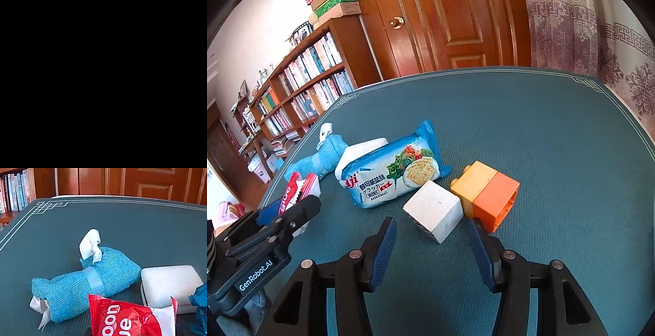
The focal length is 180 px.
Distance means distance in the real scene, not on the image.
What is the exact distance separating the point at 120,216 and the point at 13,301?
242mm

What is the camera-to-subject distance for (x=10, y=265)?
9.50 inches

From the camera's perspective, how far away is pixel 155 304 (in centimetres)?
14.8

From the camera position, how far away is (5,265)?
0.242 metres

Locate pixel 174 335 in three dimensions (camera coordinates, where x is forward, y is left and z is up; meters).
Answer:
(0.091, -0.040, -0.047)

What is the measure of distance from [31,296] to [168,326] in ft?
0.504

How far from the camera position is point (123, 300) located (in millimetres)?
182

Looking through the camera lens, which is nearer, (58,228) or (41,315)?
(41,315)

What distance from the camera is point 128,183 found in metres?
0.879

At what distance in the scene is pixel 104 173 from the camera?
34.16 inches

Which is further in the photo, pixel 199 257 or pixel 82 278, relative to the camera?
pixel 199 257

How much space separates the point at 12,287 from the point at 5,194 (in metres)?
0.818

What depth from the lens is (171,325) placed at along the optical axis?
9.5cm

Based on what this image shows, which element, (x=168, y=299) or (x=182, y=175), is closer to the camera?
(x=168, y=299)

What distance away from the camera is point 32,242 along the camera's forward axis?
11.34 inches

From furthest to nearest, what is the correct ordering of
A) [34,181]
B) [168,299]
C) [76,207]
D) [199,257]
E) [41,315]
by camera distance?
1. [34,181]
2. [76,207]
3. [199,257]
4. [41,315]
5. [168,299]

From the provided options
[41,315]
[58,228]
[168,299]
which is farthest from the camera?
[58,228]

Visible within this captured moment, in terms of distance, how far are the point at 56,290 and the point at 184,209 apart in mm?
358

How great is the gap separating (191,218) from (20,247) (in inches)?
12.93

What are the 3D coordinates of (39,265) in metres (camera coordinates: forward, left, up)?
(0.237, 0.085, -0.016)

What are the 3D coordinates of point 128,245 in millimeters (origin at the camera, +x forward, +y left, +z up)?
(267, -36, 9)

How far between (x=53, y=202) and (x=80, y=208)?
8.8 centimetres

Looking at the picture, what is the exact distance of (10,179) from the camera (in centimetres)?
78.5
